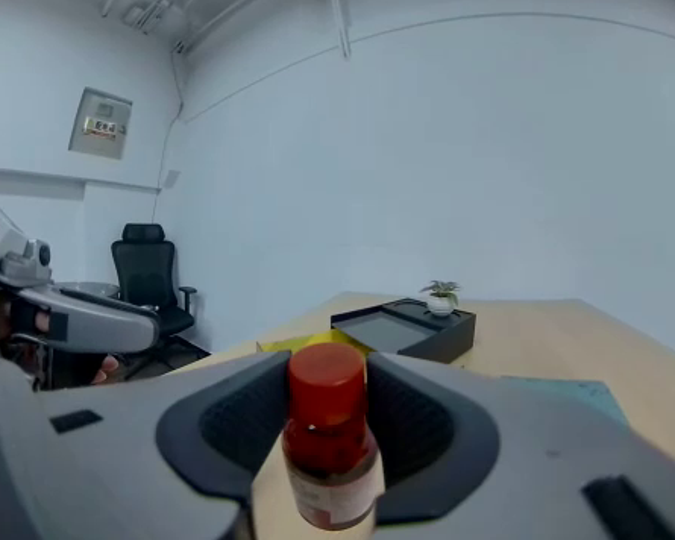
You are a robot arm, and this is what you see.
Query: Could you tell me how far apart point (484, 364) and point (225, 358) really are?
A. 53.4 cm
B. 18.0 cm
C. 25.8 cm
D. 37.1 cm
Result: A.
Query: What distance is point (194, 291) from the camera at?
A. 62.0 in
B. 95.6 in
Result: A.
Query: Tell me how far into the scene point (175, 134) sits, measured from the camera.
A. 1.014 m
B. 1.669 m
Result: B.
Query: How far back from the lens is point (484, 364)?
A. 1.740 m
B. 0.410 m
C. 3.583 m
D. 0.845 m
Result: B.
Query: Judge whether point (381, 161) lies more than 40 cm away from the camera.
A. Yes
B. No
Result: A.
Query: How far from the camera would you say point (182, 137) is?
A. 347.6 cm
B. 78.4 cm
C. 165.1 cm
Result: C.
